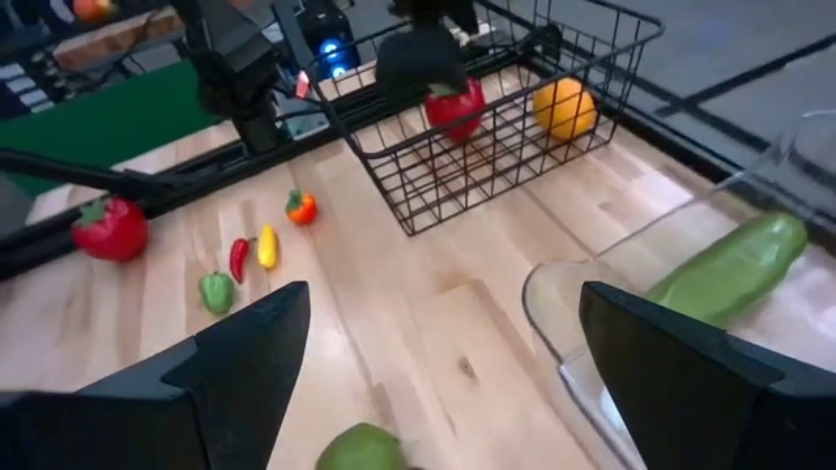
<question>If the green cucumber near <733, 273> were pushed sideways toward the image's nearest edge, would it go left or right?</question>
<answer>Right</answer>
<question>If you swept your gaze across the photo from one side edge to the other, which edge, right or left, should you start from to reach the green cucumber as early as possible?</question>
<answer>Right</answer>
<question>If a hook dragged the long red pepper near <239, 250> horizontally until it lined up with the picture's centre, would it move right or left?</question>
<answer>Right</answer>
